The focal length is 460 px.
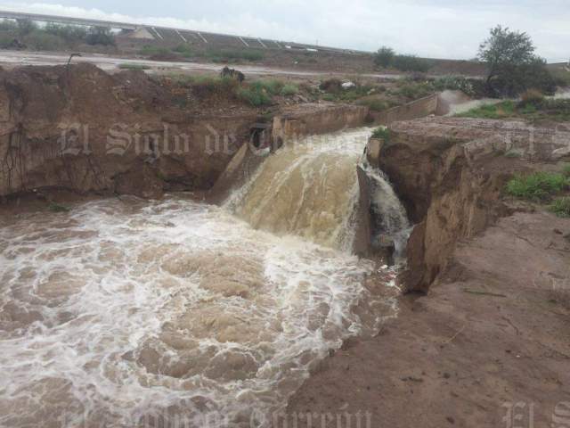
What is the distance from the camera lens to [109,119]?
1207 cm

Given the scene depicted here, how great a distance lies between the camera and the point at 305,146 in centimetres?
1229

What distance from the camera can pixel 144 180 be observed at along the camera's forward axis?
12.6 metres

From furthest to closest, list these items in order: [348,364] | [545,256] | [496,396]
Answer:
[545,256] → [348,364] → [496,396]

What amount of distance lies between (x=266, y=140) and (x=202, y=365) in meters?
7.73

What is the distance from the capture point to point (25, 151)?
11055 mm

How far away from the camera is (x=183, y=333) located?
6691 millimetres

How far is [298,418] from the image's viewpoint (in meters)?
4.12

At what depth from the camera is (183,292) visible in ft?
25.6

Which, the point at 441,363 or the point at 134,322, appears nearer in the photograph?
the point at 441,363

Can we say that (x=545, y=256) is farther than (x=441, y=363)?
Yes

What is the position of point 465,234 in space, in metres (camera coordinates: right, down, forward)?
(2.89, 0.34, 7.35)

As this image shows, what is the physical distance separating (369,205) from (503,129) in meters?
3.96

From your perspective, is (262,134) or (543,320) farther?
(262,134)

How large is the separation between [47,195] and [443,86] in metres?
17.7

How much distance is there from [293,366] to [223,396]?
103 centimetres

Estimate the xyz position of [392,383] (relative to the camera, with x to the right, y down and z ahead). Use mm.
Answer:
(996, 1575, 4258)

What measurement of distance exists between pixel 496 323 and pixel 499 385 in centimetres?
89

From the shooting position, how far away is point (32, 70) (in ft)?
37.1

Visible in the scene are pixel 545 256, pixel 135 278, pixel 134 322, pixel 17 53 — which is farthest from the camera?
pixel 17 53

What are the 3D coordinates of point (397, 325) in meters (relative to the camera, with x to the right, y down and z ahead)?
(1.27, 1.26, 5.18)

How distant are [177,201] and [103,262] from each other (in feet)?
12.9

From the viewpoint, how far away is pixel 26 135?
36.0 ft
